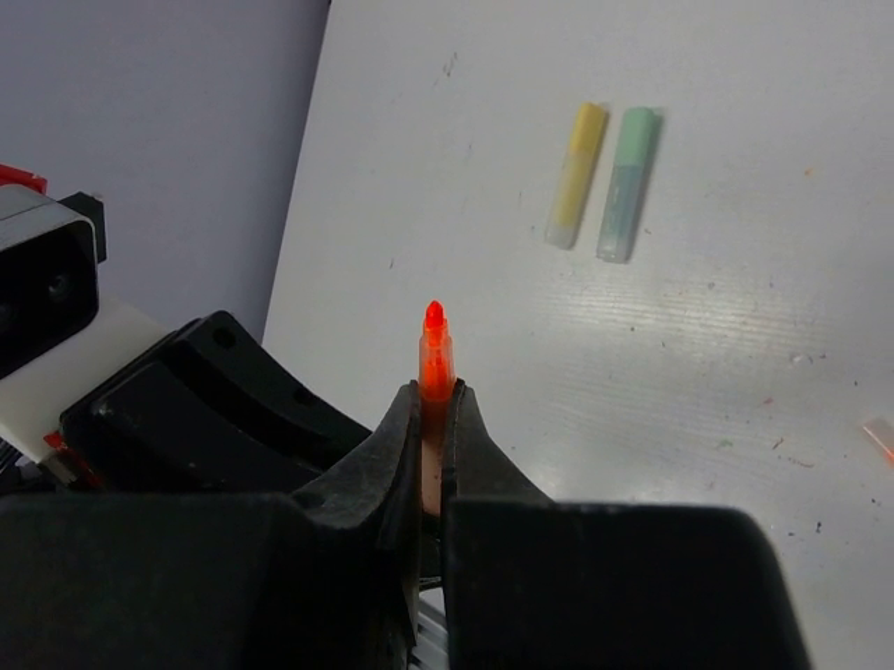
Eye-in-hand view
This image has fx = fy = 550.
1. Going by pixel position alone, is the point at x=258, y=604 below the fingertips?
Yes.
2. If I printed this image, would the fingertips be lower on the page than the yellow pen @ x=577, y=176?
Yes.
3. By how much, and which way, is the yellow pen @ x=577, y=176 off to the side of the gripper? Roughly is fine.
10 cm right.
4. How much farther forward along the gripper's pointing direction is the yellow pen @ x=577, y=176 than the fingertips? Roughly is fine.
Roughly 30 cm.
